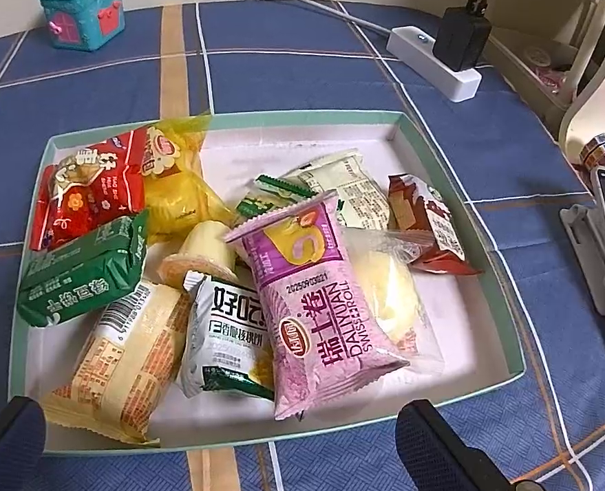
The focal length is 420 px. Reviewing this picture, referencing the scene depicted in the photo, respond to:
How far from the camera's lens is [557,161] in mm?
411

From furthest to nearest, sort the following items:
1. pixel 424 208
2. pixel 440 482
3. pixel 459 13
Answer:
pixel 459 13 > pixel 424 208 > pixel 440 482

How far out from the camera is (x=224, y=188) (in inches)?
11.88

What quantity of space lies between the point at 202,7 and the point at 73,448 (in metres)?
0.531

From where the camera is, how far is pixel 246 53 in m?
0.421

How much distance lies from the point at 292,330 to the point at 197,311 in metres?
0.050

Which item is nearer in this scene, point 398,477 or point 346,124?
point 398,477

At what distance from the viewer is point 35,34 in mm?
431

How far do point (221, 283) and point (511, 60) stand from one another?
571mm

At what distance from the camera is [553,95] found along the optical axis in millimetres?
490

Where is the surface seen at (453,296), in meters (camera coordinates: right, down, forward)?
(0.106, 0.033, 0.279)

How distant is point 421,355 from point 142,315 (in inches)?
6.54

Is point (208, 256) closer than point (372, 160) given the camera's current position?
Yes

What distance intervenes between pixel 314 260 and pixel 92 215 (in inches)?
5.55

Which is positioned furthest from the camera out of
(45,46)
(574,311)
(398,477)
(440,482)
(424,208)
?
(45,46)

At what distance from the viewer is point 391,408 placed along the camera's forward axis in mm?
228

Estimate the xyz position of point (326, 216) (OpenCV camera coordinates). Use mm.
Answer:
(12, -14, 213)

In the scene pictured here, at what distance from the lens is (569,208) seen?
1.184 ft

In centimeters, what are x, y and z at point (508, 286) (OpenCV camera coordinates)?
(16.0, 2.8, 29.6)

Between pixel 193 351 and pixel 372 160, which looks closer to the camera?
pixel 193 351

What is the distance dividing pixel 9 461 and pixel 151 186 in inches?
7.53

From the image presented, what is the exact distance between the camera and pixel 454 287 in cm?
28.2

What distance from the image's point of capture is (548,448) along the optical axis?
0.745 ft
